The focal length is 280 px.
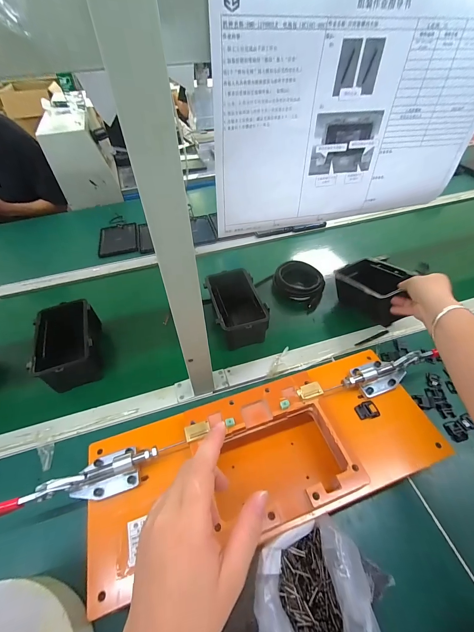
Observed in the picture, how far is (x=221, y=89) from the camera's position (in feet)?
0.751

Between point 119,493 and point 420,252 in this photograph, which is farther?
point 420,252

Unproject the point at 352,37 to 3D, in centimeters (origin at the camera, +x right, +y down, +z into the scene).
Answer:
(9.8, -23.7, 23.4)

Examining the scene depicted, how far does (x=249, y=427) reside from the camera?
1.252 feet

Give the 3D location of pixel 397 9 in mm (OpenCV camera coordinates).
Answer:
(133, -254, 228)

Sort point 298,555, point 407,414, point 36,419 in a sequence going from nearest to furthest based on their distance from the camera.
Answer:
point 298,555 < point 407,414 < point 36,419

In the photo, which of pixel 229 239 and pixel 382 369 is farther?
pixel 229 239

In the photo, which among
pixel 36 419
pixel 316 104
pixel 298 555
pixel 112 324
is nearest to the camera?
pixel 316 104

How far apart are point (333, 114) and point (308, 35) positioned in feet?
0.214

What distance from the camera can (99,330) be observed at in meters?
0.605

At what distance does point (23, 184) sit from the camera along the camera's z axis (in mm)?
1179

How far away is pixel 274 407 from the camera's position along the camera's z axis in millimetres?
390

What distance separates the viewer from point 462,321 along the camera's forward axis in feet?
1.222

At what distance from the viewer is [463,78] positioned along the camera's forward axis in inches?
10.59

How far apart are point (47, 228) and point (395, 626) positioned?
132.6 centimetres

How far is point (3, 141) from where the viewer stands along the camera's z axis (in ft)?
3.453

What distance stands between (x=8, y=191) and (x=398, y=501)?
5.509ft

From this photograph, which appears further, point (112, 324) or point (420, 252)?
point (420, 252)

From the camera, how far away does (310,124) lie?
271 mm

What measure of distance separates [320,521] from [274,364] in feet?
0.869

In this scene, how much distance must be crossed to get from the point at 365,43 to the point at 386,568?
1.924ft

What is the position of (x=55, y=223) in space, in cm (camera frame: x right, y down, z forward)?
(-68.0, -34.6, 103.2)

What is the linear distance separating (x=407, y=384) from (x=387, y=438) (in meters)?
0.199
